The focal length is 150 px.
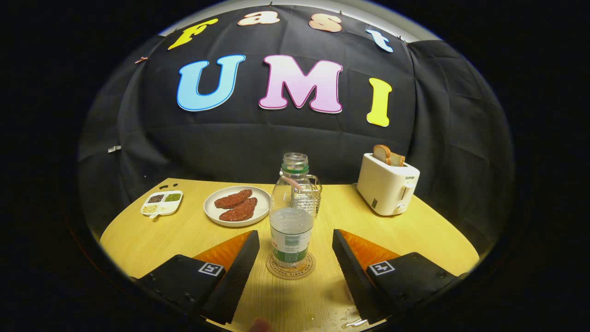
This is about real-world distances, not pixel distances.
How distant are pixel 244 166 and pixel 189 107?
39.2 cm

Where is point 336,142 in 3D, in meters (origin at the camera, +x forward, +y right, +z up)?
(0.639, 0.166, 0.149)

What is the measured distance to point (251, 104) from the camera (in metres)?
0.506

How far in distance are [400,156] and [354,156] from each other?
296 millimetres

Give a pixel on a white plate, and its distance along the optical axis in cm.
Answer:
[213,211], 36.3 cm

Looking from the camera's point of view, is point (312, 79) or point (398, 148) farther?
point (398, 148)

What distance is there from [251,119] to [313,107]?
25.2 centimetres

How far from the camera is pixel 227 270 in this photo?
6.9 centimetres

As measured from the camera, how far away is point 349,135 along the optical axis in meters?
0.640

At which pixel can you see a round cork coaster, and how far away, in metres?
(290, 273), 0.200 metres

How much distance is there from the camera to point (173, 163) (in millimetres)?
527

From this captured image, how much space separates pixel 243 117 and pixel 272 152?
0.201 meters

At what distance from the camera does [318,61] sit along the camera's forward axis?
0.480 metres

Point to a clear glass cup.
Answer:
(314, 192)

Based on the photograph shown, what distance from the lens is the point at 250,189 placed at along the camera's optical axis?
497 mm

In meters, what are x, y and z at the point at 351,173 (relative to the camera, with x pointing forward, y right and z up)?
(0.715, 0.260, -0.008)

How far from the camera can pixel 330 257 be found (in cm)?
24.7

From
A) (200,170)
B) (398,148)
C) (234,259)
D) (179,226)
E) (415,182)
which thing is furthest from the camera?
(398,148)

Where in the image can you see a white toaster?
(387,184)

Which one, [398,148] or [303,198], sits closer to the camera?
[303,198]

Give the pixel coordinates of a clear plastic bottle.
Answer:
(292, 213)

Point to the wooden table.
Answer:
(138, 240)

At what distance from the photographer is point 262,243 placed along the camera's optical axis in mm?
272
